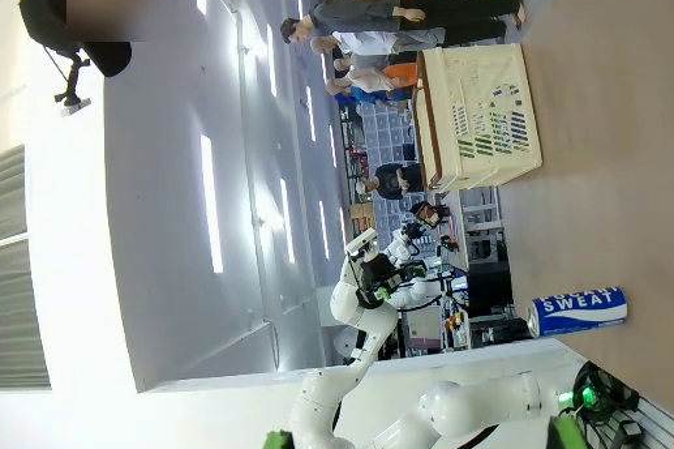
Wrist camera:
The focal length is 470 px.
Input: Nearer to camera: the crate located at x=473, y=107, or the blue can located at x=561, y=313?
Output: Pretty sure it's the blue can.
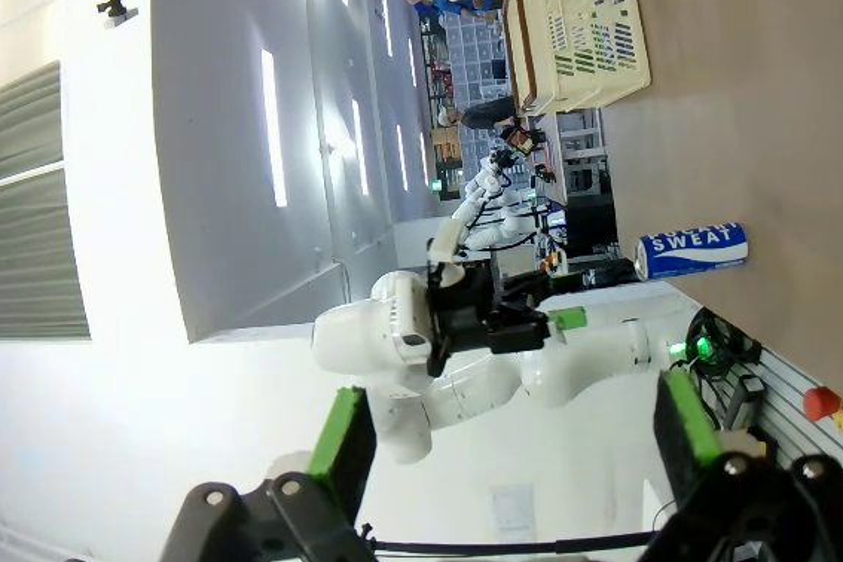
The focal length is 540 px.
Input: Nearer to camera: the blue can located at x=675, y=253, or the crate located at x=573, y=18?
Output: Pretty sure it's the blue can.
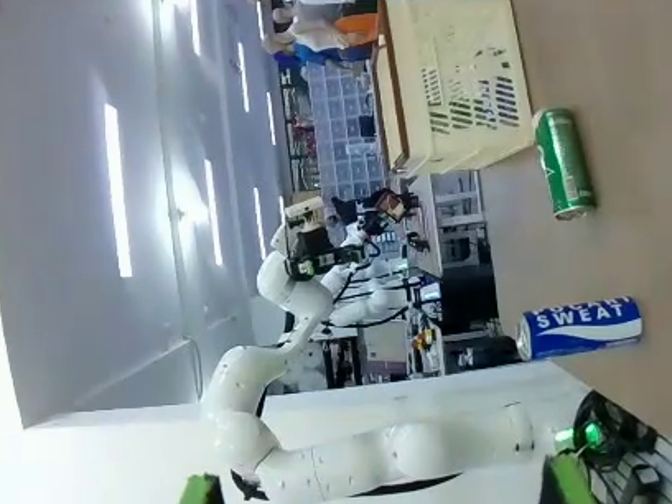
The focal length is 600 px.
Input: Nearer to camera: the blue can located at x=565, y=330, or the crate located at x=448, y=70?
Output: Pretty sure it's the blue can.
